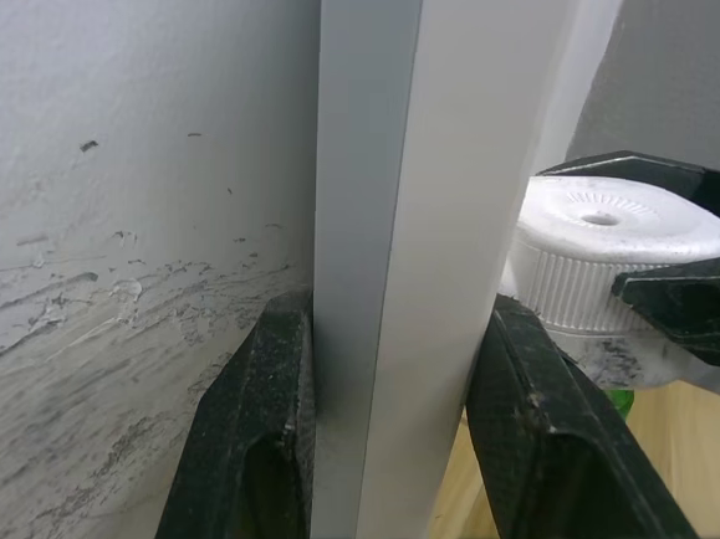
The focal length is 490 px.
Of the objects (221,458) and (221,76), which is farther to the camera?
(221,76)

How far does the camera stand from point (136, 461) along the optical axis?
0.348 ft

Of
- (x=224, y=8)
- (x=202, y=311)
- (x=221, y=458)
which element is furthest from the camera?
(x=202, y=311)

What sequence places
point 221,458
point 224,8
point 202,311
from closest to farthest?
point 221,458
point 224,8
point 202,311

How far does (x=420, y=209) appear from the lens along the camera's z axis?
2.57 inches

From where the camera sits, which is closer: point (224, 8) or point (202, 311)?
point (224, 8)

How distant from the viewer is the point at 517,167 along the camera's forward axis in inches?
2.59

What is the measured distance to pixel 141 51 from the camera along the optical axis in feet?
0.242

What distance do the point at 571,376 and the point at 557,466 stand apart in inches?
0.48

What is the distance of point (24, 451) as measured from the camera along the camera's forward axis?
0.274 ft

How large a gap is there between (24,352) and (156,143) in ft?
0.132

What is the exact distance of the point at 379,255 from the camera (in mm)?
68

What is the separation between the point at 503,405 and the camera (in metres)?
0.070

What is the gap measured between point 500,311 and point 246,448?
0.046 metres

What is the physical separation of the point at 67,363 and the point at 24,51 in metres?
0.051

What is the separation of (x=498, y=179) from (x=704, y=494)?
0.473m

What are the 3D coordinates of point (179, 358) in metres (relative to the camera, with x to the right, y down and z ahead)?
(-0.040, 0.019, 0.106)

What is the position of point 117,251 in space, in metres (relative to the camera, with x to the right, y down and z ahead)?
(-0.042, -0.003, 0.084)

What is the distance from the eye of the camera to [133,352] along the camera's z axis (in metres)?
0.095

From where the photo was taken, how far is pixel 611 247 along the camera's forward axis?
10.7 cm

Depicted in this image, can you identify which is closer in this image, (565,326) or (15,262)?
(15,262)

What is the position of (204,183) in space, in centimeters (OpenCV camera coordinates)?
(-3.0, -1.7, 9.3)

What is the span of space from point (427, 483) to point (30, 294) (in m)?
0.079
